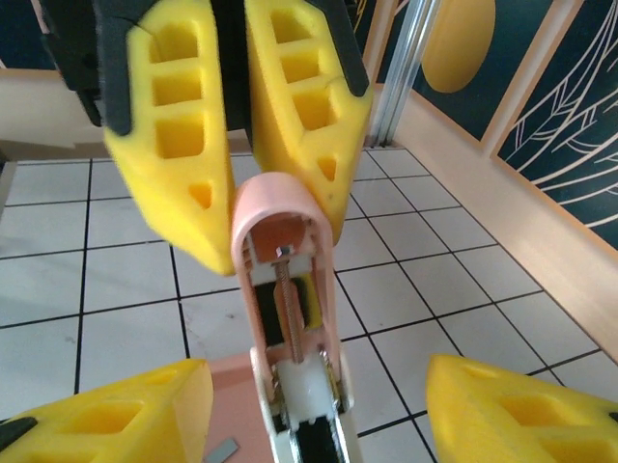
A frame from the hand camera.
Estimate depth: the spot at pixel (293, 412). A rough figure will do. Reply in plain English.
=> It's roughly 11 cm from the lens.
camera to the spot at pixel (441, 316) distance pls
A rough figure will do. Reply in plain English.
=> Close to 49 cm.
The spot at pixel (444, 421) is how far from the camera? A rough figure will do. Reply in plain English.
=> Estimated at 8 cm.
Okay, how far behind the spot at pixel (175, 338) does the spot at pixel (596, 107) sit? A rough figure will do. Reply in plain English.
=> Roughly 7 cm.
